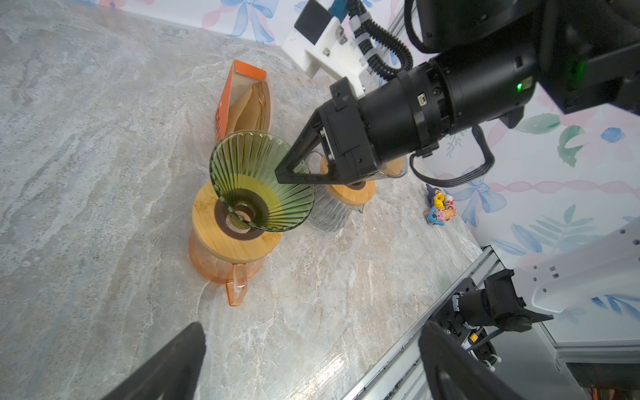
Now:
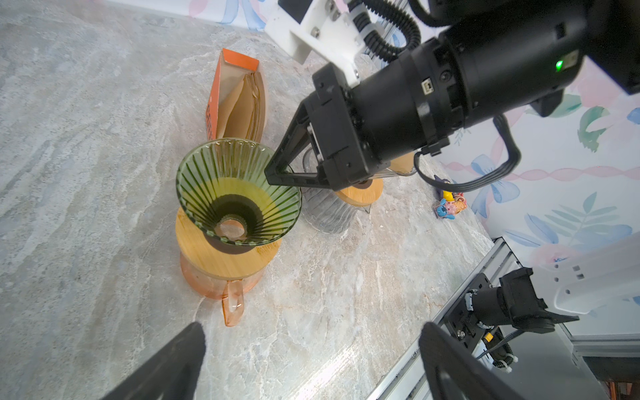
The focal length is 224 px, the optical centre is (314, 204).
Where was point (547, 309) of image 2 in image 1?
[525, 307]
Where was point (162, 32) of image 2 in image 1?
[177, 42]
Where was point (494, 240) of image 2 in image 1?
[483, 248]
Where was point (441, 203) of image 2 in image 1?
[432, 210]
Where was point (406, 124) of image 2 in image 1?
moved
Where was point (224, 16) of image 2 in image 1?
[234, 30]
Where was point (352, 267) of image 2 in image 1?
[345, 264]
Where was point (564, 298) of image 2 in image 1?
[541, 296]
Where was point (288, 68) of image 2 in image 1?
[291, 79]
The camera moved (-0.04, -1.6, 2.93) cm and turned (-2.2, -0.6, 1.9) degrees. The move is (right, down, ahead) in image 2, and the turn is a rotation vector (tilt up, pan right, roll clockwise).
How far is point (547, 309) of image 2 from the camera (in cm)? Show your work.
Same point in image 1: (525, 307)
Lens distortion: small, but non-square pixels can throw off triangulation
Estimated depth: about 33.3 cm
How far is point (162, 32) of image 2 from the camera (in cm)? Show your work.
Same point in image 1: (177, 42)
Lens distortion: small, but non-square pixels can throw off triangulation
Estimated depth: about 42.0 cm
